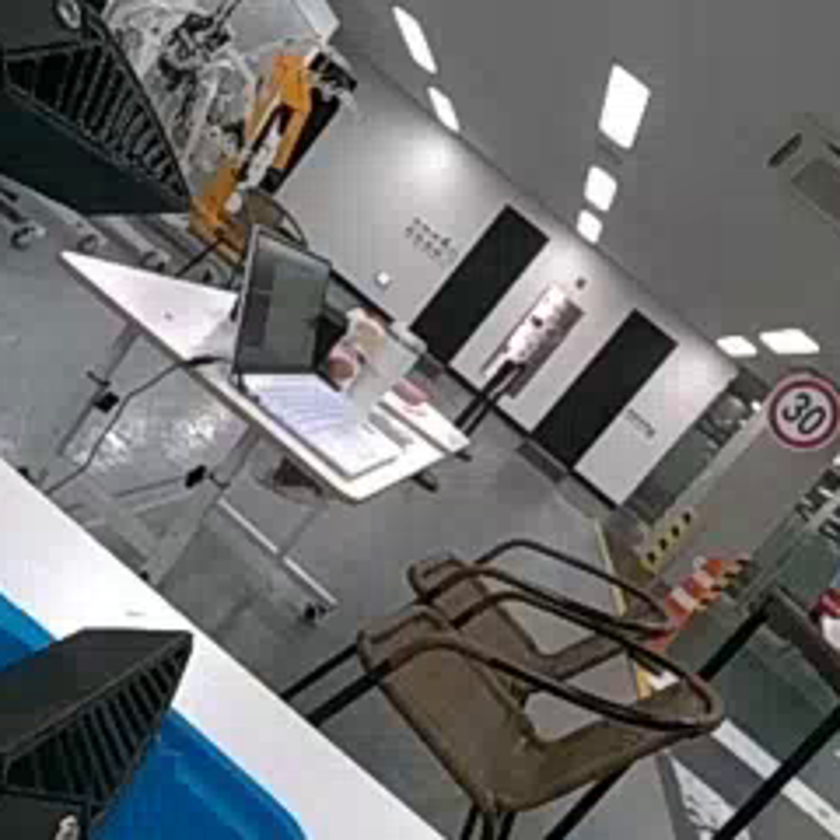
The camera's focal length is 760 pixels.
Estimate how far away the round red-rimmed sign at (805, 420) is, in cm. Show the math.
Actual size ≈ 45.3 cm
Edge pixels: (805, 376), (805, 449)
Size in the image = 449 − 376 = 73 px
Distance from the camera = focal length × actual size / size in the image = 760 × 45.3 / 73 = 471.6 cm
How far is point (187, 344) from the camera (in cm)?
117.7
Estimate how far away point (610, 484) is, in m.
8.373
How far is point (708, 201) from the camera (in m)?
5.450
